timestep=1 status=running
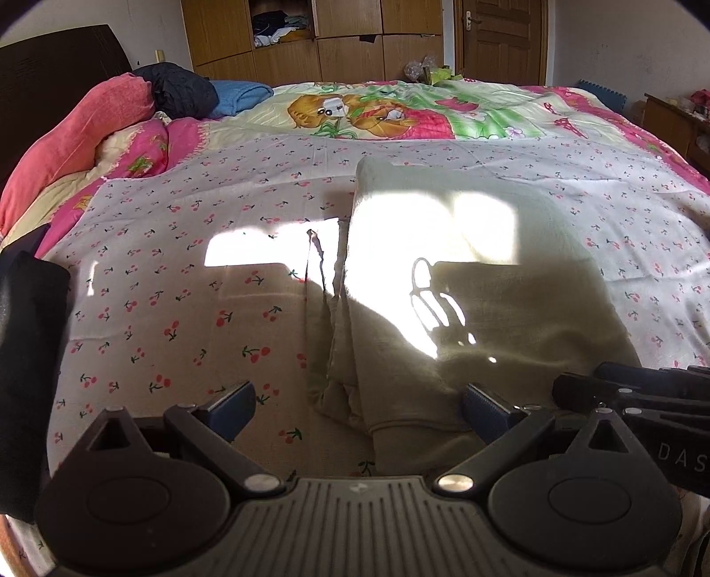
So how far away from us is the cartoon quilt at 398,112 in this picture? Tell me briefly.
Close to 56.0 centimeters.
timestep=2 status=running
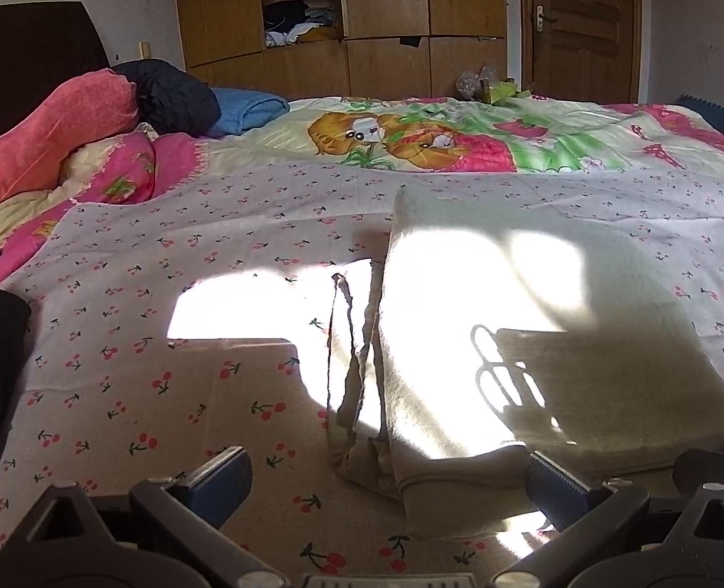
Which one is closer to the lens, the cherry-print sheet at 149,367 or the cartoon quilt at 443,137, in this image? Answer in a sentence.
Pretty sure it's the cherry-print sheet.
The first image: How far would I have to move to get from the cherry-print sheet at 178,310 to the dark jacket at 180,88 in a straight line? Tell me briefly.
Somewhere around 73.1 centimeters.
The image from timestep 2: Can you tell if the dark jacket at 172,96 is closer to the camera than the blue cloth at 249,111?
yes
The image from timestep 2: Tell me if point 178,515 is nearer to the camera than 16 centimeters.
yes
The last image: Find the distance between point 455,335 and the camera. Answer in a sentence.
It's 20.2 centimeters away.
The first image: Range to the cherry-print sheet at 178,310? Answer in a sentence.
The cherry-print sheet at 178,310 sits about 22.4 centimeters away.
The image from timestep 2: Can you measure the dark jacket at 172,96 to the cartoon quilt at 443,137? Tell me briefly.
About 54.1 centimeters, straight-line.
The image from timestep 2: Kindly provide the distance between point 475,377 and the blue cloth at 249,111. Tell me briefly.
Around 88.2 centimeters, point to point.
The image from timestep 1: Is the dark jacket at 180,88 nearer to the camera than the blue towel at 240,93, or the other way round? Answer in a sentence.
The dark jacket is nearer the lens.
